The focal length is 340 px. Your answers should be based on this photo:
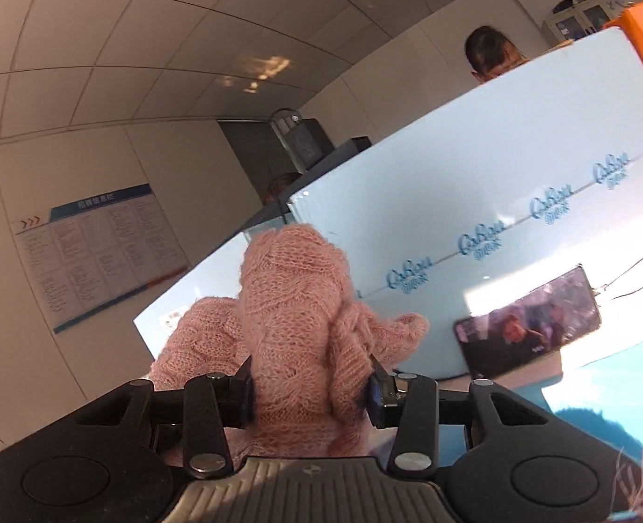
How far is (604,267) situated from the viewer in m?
0.283

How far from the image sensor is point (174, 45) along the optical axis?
1.946m

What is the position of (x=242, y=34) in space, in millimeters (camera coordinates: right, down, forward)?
(-596, -1781, 2269)

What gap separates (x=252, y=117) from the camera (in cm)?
386.9

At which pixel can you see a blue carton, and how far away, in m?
(484, 209), 0.323 m

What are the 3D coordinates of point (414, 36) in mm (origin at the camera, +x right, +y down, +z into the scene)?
(1070, -2565, 3279)

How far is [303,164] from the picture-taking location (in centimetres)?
46.7

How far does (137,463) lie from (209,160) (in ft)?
11.228

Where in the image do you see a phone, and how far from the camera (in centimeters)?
(526,326), 31.5 centimeters

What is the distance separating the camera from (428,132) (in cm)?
32.5

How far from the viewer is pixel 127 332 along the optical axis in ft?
6.525

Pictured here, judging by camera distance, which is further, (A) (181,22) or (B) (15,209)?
(A) (181,22)

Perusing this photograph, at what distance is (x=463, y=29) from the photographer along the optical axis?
9.827ft

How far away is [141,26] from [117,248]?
151.1 centimetres

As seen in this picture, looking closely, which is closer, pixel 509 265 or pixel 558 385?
pixel 558 385

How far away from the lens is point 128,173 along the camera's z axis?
2.396 metres

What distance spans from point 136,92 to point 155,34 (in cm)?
61.4

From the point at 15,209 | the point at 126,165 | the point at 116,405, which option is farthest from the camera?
the point at 126,165

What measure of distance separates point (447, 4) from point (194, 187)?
11.127 feet
